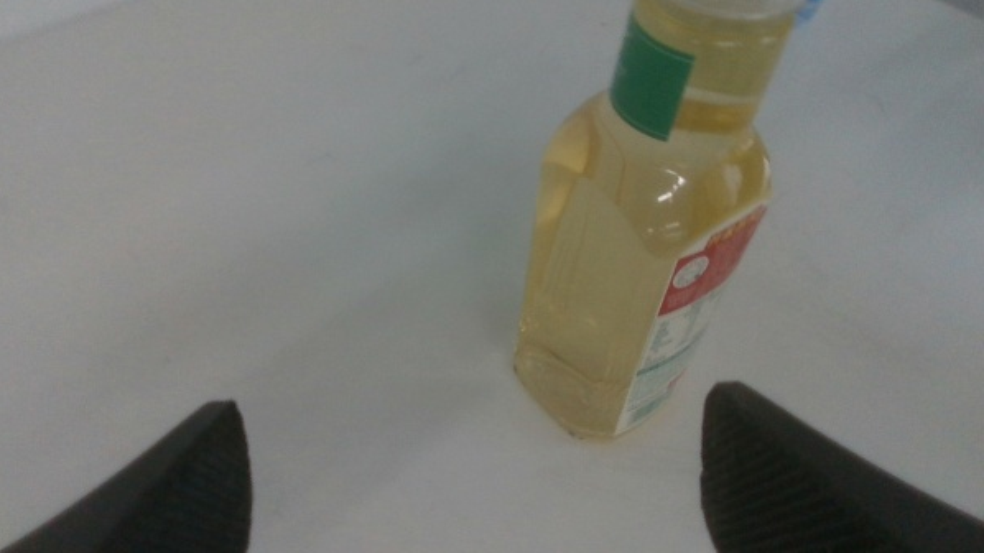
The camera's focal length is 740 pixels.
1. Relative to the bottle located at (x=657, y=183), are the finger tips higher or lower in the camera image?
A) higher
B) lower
B)
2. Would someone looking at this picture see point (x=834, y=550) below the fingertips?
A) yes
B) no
A)
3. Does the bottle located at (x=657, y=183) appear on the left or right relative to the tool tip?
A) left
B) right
B)
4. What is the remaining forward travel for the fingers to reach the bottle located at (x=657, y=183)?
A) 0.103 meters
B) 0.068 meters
A)
